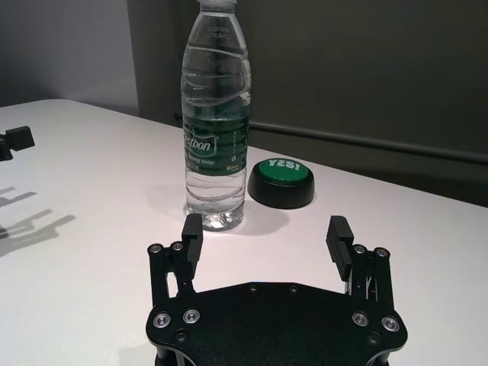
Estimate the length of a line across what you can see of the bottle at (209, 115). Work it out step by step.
Real size ≈ 5.6 cm
Opposite edges: (182, 115), (248, 115)
Size in pixels = 248 − 182 = 66 px
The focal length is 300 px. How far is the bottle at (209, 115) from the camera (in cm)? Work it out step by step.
Distance = focal length × real size / size in pixels = 300 × 5.6 / 66 = 25.5 cm
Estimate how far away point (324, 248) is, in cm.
28.1
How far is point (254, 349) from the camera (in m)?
0.091
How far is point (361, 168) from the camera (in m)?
0.836
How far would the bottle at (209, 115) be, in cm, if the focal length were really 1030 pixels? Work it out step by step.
Distance = focal length × real size / size in pixels = 1030 × 5.6 / 66 = 87.4 cm
